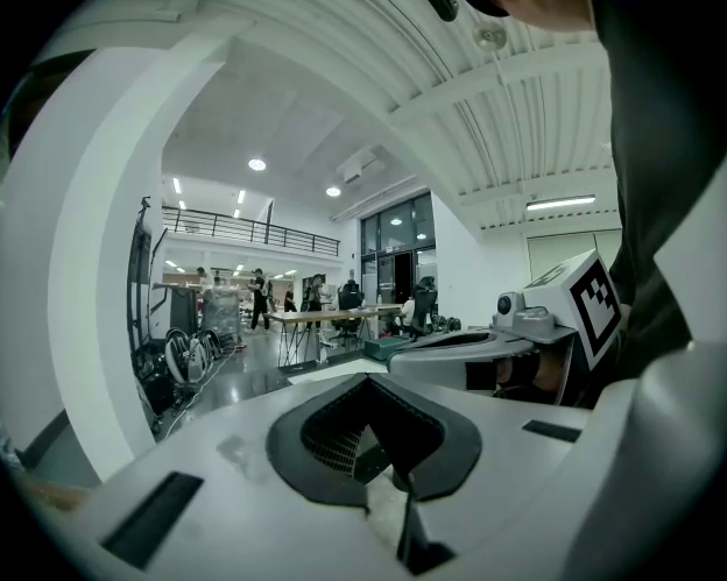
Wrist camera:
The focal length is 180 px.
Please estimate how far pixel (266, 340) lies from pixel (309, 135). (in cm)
589.7cm
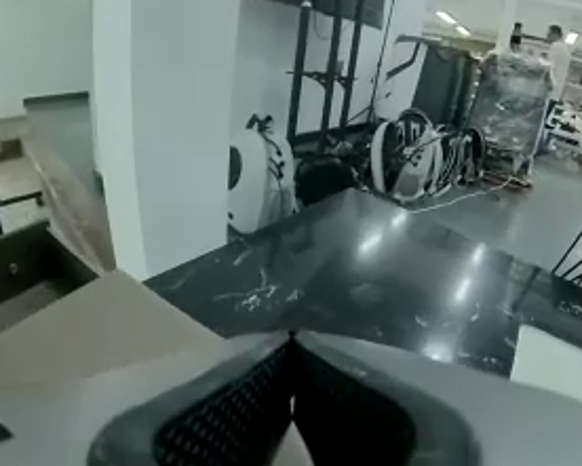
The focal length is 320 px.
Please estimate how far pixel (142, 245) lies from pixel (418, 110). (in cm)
262.3cm
